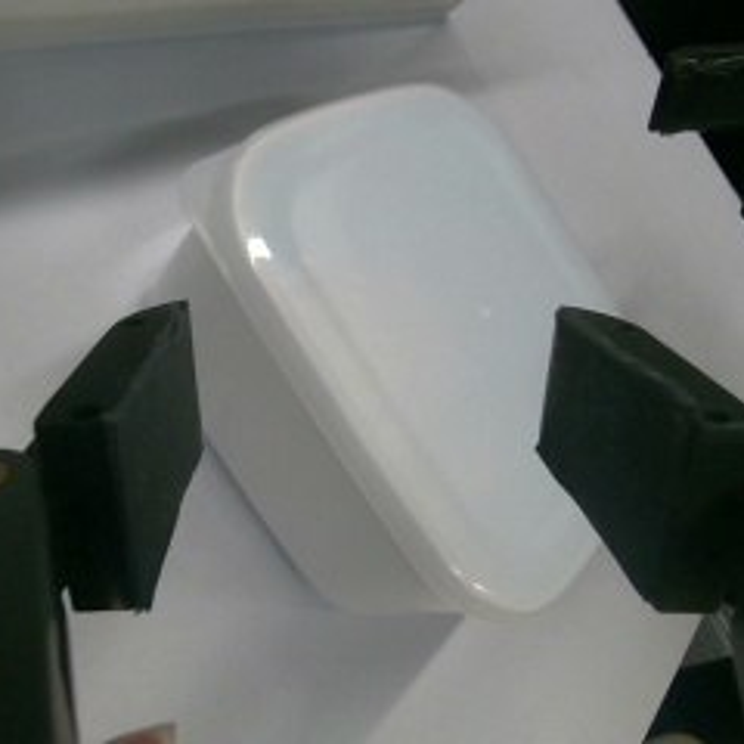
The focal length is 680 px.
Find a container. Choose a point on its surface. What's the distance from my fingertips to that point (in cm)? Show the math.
Where the fingertips would meet: pixel (358, 343), depth ≈ 10.8 cm
Container: pixel (376, 271), depth ≈ 15.1 cm
Forward = object depth − fingertip depth = 15.1 − 10.8 = 4.3 cm
Right of the fingertips ≈ 0.6 cm
Down from the fingertips ≈ -1.8 cm
Straight-line distance = √(forward² + right² + down²) = √(4.3² + 0.6² + (-1.8)²) = 4.7 cm
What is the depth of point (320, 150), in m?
0.153
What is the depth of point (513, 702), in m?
0.216
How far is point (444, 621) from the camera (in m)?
0.212
